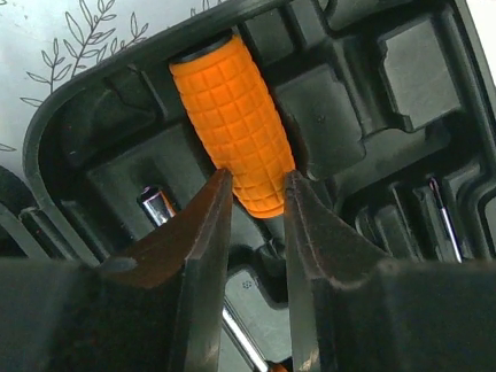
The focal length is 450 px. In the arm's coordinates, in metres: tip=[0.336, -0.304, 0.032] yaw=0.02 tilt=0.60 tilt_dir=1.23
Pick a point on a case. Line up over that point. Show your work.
Case: pixel (419, 66)
Spot straight below the gripper: (255, 179)
Offset right in the image ≈ 0.056 m
Offset up in the image ≈ 0.037 m
Image right, in the arm's axes = (cos(yaw), sin(yaw)) = (cos(0.02), sin(0.02)) = (1.000, 0.020)
Image up, in the arm's axes = (-sin(yaw), cos(yaw)) = (-0.020, 1.000)
Move = offset right * image right + offset up * image up = 0.056 * (1.000, 0.020) + 0.037 * (-0.020, 1.000) = (0.055, 0.038) m
New position = tip + move = (0.336, -0.304) + (0.055, 0.038) = (0.391, -0.266) m
Length of the move = sqrt(0.055^2 + 0.038^2) = 0.067 m
Lined up to begin with (within 0.02 m)? 0.067 >= 0.02, so no
